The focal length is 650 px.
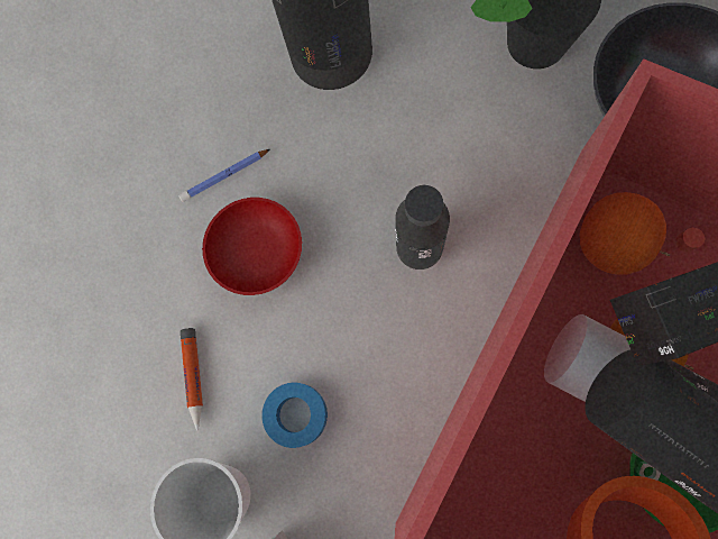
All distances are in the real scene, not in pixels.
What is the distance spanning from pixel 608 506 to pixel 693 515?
94 mm

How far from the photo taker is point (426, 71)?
68.0 centimetres

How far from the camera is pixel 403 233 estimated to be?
54.2cm

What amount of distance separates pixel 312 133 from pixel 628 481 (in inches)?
17.02

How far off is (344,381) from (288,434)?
0.072 metres

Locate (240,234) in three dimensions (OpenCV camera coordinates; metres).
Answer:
(-0.119, -0.036, 0.650)

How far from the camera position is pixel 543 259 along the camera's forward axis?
46.0cm

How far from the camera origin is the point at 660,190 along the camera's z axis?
24.67 inches

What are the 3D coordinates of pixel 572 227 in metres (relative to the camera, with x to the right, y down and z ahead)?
(0.150, -0.030, 0.461)

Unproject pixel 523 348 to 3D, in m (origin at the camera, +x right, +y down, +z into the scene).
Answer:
(0.153, 0.074, 0.609)

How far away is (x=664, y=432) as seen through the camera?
41.8cm

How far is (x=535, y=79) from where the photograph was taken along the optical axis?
67.0 cm

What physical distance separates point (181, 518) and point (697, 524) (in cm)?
41.2

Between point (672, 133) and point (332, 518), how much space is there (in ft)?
1.446

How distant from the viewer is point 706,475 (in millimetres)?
427

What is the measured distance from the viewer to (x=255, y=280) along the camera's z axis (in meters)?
0.637

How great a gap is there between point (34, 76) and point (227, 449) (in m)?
0.462

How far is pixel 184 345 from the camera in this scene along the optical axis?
0.619 metres
